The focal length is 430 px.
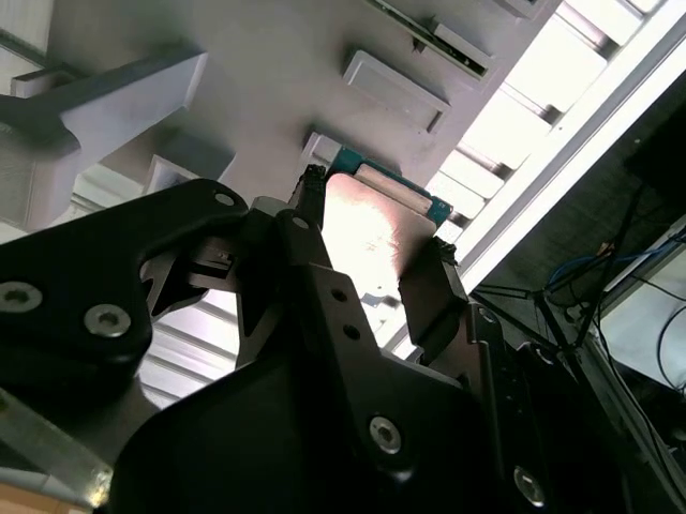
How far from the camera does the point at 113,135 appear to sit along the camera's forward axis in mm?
158

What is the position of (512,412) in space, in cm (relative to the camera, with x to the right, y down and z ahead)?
(3.3, 3.0, 8.1)

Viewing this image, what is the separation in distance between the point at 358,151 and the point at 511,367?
0.572 feet

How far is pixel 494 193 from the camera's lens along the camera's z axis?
263mm

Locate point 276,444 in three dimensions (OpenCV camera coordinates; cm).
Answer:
(-1.0, 2.8, 6.2)

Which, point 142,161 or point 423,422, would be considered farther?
point 142,161

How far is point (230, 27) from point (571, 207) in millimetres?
1173

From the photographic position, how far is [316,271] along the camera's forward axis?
0.294 feet

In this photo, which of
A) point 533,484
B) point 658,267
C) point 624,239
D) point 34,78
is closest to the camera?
point 533,484

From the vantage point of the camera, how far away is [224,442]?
59mm

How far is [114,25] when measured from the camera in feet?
0.709

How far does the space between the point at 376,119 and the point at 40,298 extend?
201 millimetres

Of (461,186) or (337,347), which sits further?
(461,186)

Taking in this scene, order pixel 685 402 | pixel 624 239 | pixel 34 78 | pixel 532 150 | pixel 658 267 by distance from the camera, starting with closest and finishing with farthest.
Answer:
pixel 34 78 < pixel 532 150 < pixel 658 267 < pixel 624 239 < pixel 685 402

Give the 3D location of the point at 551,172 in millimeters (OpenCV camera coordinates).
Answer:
(126, -49, 254)

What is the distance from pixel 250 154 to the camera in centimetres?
25.0

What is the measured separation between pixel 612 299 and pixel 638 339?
177 millimetres

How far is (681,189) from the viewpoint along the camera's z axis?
1.035m

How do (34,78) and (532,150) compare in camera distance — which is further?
(532,150)

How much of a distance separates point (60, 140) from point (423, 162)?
0.183 metres

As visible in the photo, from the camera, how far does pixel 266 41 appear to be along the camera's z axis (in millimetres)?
216

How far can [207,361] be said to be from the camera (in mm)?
359

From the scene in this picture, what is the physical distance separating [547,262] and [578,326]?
0.224 meters
